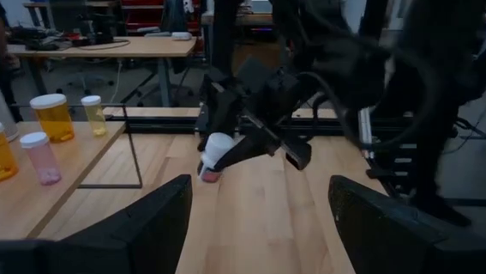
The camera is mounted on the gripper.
1. Say someone nudges the pink vial straight toward the middle of the picture. Would it slide left or right?
right
2. If a cloth is pulled across the picture starting from the left edge, which gets covered first: the pink vial or the small white bottle located at (219, 143)?
the pink vial
